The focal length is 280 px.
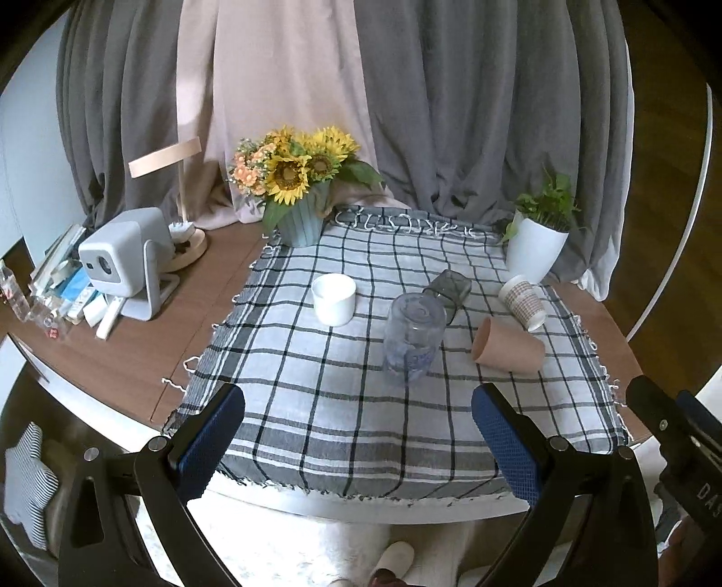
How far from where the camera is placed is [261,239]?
0.67 meters

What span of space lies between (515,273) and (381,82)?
56.1 centimetres

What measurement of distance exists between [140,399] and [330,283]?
371 mm

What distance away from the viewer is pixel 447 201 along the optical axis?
0.68 m

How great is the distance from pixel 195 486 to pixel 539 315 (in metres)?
0.53

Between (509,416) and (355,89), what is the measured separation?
73.2 cm

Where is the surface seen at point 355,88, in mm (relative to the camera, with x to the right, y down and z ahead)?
(-5, -540, 529)

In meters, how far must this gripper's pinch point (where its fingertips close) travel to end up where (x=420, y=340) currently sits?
0.19

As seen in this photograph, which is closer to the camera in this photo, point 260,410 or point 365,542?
point 260,410

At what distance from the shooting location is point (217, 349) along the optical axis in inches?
15.77

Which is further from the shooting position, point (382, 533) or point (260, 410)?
point (382, 533)

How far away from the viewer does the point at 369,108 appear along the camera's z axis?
22.67 inches

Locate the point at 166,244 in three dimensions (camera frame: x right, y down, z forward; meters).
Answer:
(-0.378, -0.124, 0.443)

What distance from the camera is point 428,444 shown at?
30.5 centimetres

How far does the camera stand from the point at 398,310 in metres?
0.31

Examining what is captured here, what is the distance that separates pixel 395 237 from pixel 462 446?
526mm

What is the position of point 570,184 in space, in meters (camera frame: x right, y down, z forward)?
(0.513, -0.297, 0.475)

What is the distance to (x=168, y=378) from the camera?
1.155ft

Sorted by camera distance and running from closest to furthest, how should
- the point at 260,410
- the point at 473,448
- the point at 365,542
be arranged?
the point at 473,448
the point at 260,410
the point at 365,542

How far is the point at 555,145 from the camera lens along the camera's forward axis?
447 mm

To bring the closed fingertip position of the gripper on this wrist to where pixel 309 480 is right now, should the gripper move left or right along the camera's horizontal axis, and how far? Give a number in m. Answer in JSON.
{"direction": "left", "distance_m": 0.059}

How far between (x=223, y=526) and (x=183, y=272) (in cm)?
84.1

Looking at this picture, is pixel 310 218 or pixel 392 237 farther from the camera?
pixel 392 237

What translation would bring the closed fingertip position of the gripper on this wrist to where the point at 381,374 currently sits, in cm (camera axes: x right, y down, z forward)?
(3.4, 6.1, 25.4)

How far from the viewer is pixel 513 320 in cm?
47.8

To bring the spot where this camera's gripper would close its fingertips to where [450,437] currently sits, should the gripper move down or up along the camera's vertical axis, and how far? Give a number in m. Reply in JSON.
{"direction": "down", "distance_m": 0.131}

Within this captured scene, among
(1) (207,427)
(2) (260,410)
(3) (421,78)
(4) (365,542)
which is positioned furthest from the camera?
(4) (365,542)
